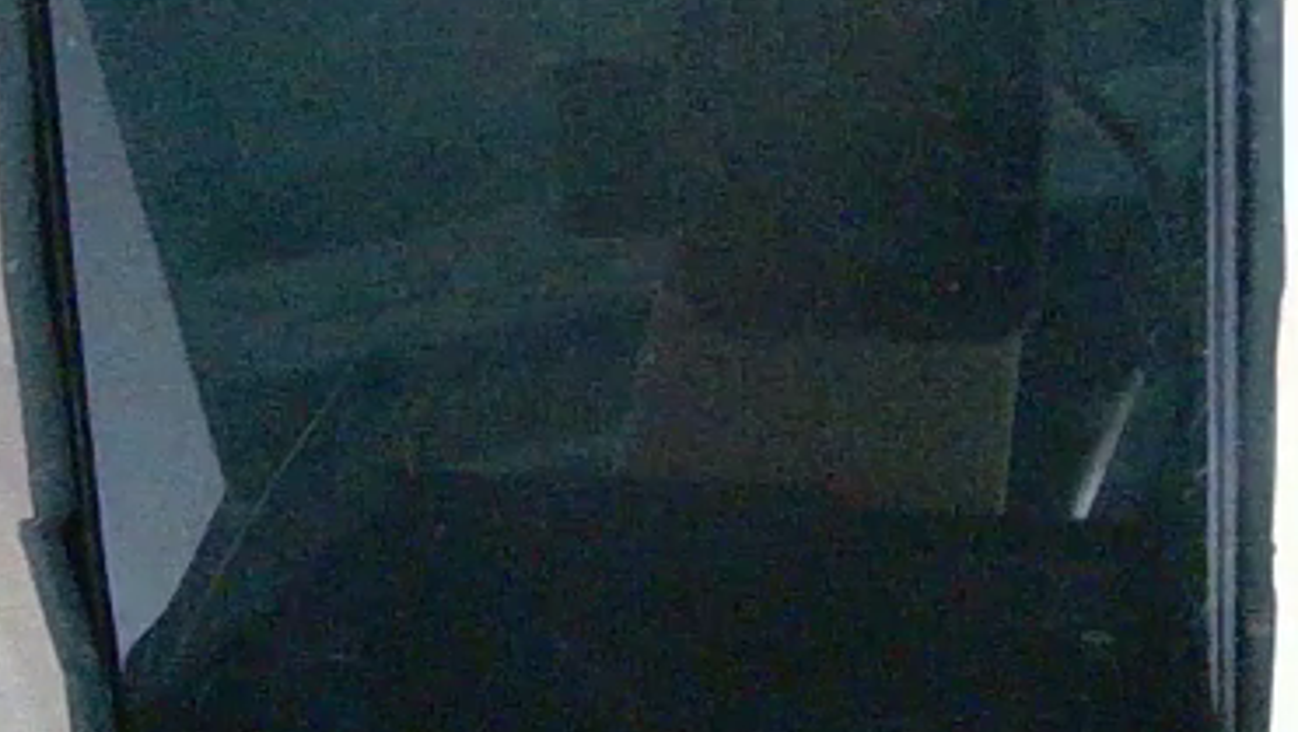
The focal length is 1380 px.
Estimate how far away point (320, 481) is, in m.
0.088
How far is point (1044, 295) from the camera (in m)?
0.084
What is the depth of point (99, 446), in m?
0.091
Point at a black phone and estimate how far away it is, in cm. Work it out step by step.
Pixel: (638, 92)
Endpoints: (53, 324), (1270, 318)
Size in the image = sqrt((1270 - 53)^2 + (324 - 318)^2) = 1217 px
True size ≈ 7.8 cm
Distance from the camera = focal length * true size / size in the image = 1380 * 7.8 / 1217 = 8.8 cm
